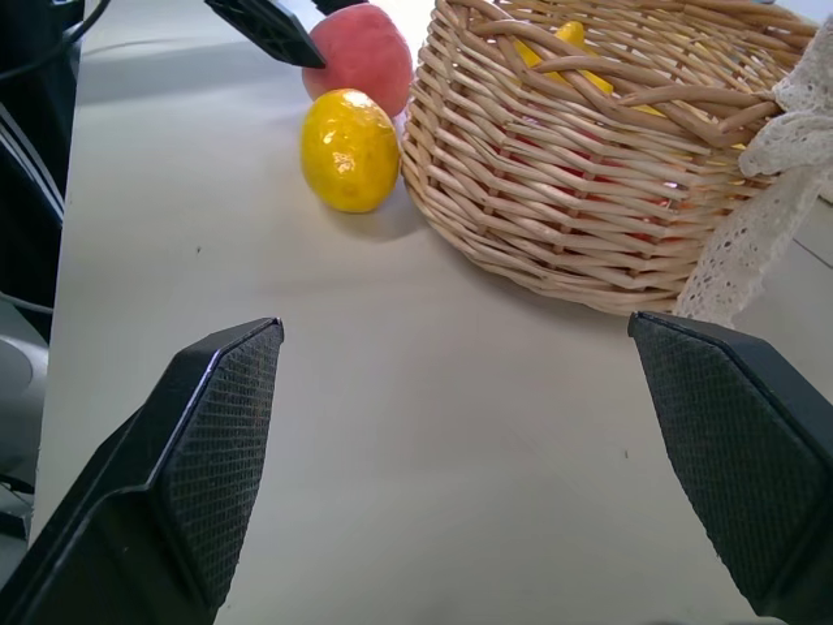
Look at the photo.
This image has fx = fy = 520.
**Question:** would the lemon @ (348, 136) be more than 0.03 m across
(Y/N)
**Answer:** Y

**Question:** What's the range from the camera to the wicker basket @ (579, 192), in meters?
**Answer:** 0.196

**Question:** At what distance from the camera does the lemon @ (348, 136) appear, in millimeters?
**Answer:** 253

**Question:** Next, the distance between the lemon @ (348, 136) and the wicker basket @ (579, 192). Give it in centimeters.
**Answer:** 11.9

